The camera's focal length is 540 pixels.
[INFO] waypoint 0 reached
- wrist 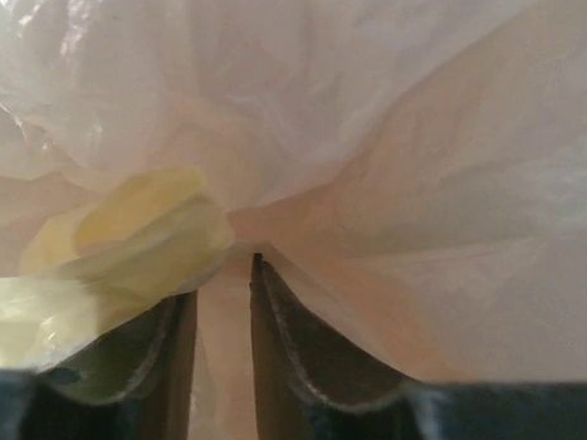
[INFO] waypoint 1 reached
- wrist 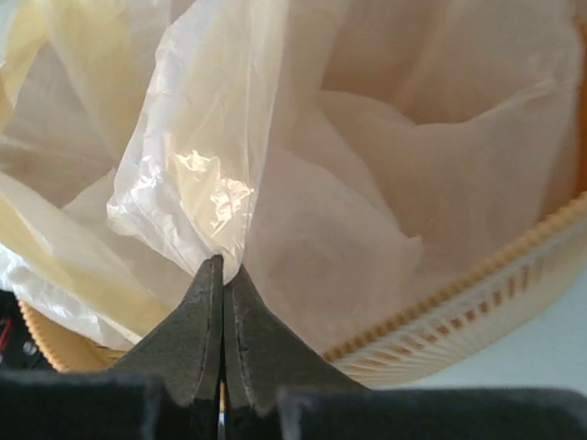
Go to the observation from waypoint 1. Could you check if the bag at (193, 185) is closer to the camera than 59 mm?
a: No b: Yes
a
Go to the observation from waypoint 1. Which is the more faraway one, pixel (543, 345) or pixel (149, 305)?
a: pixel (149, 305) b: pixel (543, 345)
b
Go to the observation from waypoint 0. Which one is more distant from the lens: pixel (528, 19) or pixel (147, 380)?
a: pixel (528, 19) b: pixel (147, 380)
a
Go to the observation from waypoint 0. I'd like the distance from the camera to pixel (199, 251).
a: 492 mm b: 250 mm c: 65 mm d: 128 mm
d
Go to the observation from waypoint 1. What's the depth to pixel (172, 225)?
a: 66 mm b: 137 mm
b
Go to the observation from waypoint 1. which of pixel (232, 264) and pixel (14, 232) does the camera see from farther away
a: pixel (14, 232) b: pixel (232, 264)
a
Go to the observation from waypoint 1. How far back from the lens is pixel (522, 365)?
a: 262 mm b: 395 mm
b
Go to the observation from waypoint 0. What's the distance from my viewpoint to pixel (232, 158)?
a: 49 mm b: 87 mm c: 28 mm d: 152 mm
d
